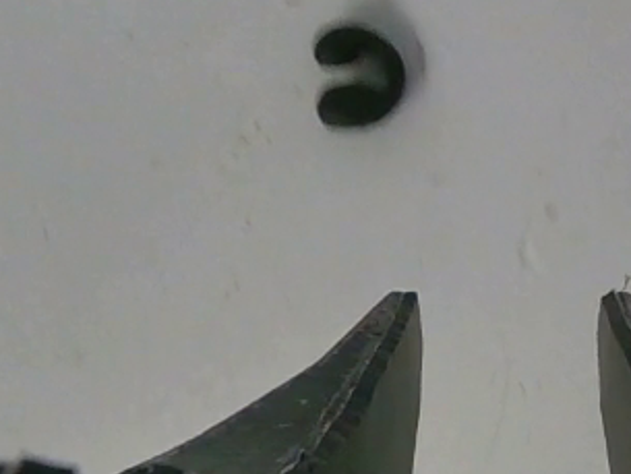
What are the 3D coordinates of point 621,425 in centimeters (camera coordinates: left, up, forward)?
(-3.9, -2.5, 11.0)

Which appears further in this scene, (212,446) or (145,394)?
(145,394)

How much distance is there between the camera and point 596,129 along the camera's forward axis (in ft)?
0.671

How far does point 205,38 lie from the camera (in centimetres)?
24.8

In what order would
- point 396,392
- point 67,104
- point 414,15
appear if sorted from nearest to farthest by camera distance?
point 396,392 → point 414,15 → point 67,104

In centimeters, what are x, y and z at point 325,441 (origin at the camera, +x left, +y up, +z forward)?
(-0.1, -1.9, 8.6)

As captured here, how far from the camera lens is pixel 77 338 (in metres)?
0.291

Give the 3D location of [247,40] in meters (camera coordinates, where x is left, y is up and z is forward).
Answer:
(0.017, 0.052, 0.242)

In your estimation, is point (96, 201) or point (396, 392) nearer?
point (396, 392)

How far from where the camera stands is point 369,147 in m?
0.233

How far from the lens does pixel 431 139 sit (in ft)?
0.737

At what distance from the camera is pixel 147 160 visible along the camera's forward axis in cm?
26.5

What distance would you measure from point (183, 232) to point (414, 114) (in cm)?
7.9

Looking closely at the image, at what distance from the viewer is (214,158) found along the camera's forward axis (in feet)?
0.836

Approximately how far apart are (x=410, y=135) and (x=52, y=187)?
0.114 m

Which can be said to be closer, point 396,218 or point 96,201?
point 396,218

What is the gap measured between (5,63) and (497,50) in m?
0.148

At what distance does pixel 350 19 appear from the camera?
227 mm

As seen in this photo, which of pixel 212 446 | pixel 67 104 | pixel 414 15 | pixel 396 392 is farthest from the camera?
pixel 67 104

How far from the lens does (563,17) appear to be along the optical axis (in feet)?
0.663

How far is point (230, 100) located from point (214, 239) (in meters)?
0.040

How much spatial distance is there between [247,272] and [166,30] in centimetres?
6.9

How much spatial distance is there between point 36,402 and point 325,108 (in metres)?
0.146
